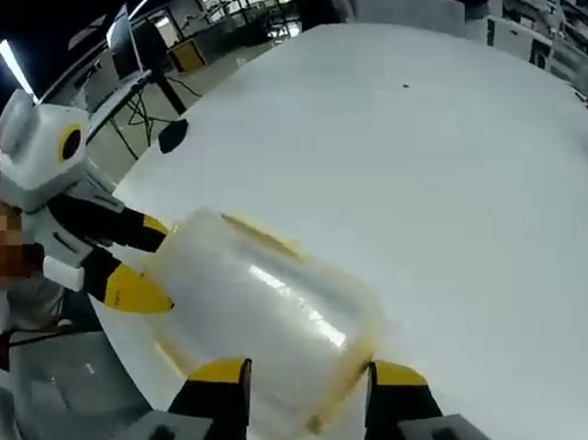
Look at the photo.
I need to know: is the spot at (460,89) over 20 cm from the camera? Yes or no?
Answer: yes
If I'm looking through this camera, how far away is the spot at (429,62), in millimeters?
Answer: Roughly 400 mm.
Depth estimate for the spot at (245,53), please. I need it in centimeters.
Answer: Roughly 320.2 cm.
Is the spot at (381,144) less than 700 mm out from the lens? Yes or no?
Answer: yes
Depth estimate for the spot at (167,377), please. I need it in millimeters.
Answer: It's about 189 mm away.
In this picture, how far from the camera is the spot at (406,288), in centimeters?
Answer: It's about 18.2 cm away.
